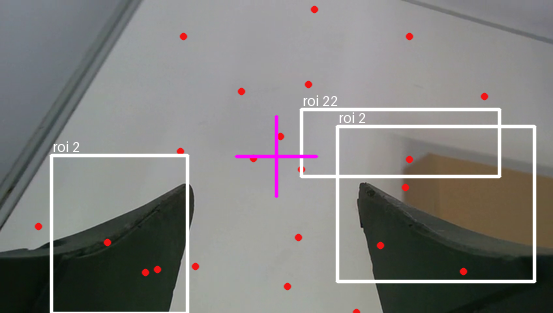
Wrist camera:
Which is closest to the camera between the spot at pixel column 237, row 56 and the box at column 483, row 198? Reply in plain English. Between the spot at pixel column 237, row 56 and the box at column 483, row 198, the one closer to the camera is the box at column 483, row 198.
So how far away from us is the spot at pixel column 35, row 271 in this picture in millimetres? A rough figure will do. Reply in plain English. From the viewpoint of this photo, the spot at pixel column 35, row 271 is 53 millimetres away.
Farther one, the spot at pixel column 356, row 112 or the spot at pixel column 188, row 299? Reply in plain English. Between the spot at pixel column 356, row 112 and the spot at pixel column 188, row 299, the object deeper in the scene is the spot at pixel column 356, row 112.
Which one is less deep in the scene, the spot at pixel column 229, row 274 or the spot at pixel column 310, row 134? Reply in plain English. Depth-wise, of the spot at pixel column 229, row 274 and the spot at pixel column 310, row 134, the nearer is the spot at pixel column 229, row 274.
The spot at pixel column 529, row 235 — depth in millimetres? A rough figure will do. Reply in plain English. The picture puts the spot at pixel column 529, row 235 at a depth of 297 millimetres.
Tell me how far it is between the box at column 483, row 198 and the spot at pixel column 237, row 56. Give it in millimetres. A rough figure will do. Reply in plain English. The actual distance between the box at column 483, row 198 and the spot at pixel column 237, row 56 is close to 363 millimetres.
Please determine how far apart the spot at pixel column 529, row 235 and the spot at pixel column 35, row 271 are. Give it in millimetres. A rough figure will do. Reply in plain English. The estimated distance from the spot at pixel column 35, row 271 to the spot at pixel column 529, row 235 is 404 millimetres.
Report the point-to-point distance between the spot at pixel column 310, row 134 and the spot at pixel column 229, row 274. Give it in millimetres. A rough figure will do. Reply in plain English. The spot at pixel column 229, row 274 lies at a distance from the spot at pixel column 310, row 134 of about 201 millimetres.
